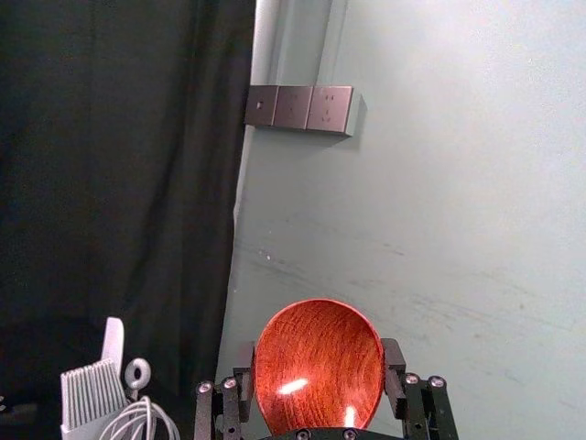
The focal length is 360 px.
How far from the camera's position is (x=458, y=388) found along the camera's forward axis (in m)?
0.61

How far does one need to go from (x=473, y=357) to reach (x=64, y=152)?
806 mm

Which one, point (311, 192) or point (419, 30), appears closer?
point (419, 30)

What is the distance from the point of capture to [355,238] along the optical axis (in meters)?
0.71

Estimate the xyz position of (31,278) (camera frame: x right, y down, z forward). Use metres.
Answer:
(-0.493, 0.108, 0.675)

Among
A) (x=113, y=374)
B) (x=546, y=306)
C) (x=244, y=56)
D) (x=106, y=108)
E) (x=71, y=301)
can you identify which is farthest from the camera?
(x=244, y=56)

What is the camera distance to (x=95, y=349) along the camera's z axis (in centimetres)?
65.8

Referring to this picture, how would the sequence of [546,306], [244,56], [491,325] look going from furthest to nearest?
1. [244,56]
2. [491,325]
3. [546,306]

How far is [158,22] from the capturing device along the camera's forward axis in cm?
70.8

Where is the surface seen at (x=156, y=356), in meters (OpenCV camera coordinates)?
(-0.335, 0.332, 0.881)

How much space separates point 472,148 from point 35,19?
76.0 centimetres

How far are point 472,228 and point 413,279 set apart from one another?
0.14 m

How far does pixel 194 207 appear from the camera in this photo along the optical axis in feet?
2.75

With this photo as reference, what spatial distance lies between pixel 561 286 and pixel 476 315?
0.421 ft

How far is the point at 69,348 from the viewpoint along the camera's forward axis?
650 mm

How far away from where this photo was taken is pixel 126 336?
83.1 cm

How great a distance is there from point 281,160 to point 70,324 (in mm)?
557

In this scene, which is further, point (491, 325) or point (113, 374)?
point (491, 325)

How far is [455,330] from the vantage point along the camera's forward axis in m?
0.61

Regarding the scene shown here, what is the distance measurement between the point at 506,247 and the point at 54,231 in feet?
2.62

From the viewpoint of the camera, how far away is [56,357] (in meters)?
0.63

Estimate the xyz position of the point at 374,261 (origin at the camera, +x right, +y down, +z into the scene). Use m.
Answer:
(0.158, 0.078, 0.692)

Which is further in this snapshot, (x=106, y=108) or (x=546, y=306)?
(x=106, y=108)
